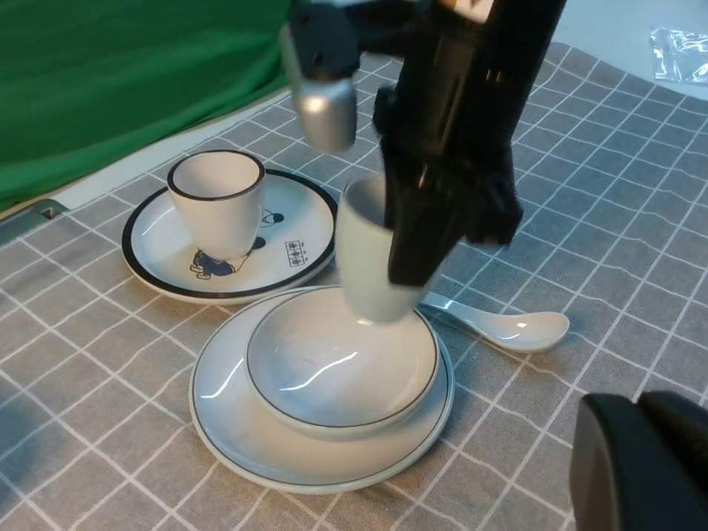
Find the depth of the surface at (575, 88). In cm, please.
85.4 centimetres.
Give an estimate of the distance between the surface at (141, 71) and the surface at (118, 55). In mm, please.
30 millimetres.
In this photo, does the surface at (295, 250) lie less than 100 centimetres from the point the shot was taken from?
Yes.
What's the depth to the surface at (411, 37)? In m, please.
0.302 metres.
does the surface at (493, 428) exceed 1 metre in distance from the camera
No.
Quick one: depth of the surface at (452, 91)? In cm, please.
29.8 centimetres.
